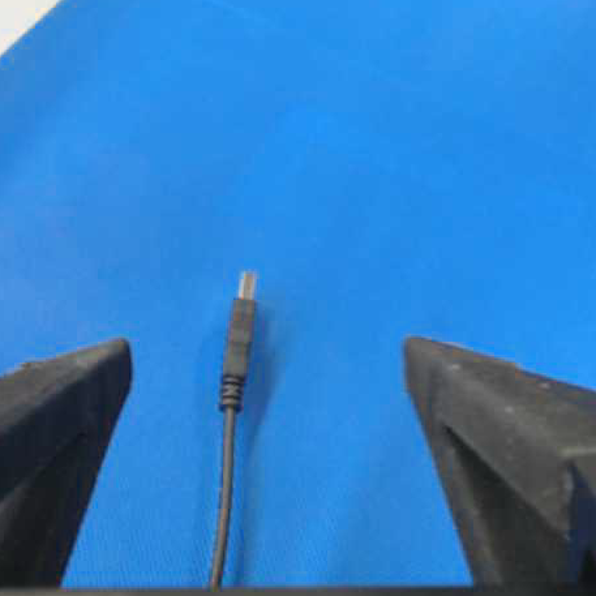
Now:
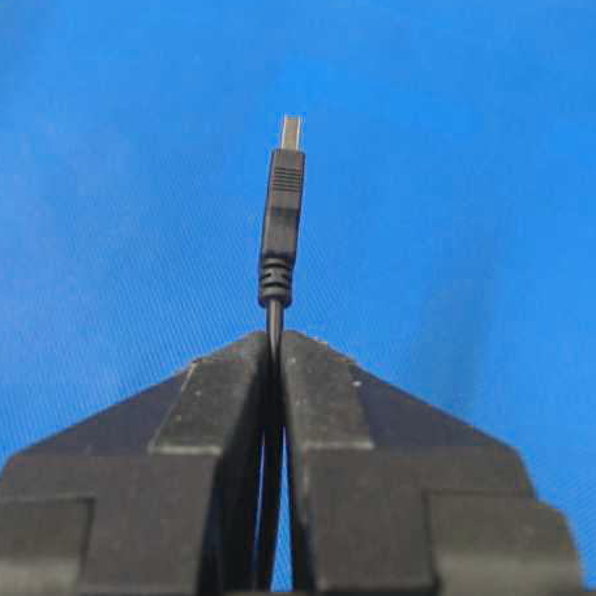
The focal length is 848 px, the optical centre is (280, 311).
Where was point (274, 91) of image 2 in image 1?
[277, 130]
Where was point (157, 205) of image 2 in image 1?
[165, 215]
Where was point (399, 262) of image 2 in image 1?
[376, 283]
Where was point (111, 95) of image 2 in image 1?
[132, 119]
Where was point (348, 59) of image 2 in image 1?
[345, 109]
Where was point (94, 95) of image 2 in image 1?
[117, 118]
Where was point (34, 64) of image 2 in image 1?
[66, 86]
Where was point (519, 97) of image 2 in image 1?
[492, 155]
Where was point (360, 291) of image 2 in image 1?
[340, 304]
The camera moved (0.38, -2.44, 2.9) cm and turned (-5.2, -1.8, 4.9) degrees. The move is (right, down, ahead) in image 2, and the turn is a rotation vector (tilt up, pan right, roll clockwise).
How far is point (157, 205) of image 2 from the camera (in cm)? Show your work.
Same point in image 1: (165, 215)
Lens distortion: small
With the camera's turn undone = (165, 215) rotated by (5.2, 1.8, -4.9) degrees = (179, 146)
Shift in y = 146 - 205 = -59 px
Pixels from centre = 146 - 311 = -165 px
Depth = (focal length · move down - pixels from centre · move ahead) / shift = (848 · (-2.44) - (-165) · 2.9) / (-59) = (-2069.12 - (-478.5)) / (-59) = -1590.62 / (-59) = 27.0 cm
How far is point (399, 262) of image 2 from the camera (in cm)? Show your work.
Same point in image 1: (376, 283)
Lens distortion: small
With the camera's turn undone = (376, 283) rotated by (5.2, 1.8, -4.9) degrees = (398, 196)
Shift in y = 196 - 262 = -66 px
Pixels from centre = 196 - 311 = -115 px
Depth = (focal length · move down - pixels from centre · move ahead) / shift = (848 · (-2.44) - (-115) · 2.9) / (-66) = (-2069.12 - (-333.5)) / (-66) = -1735.62 / (-66) = 26.3 cm
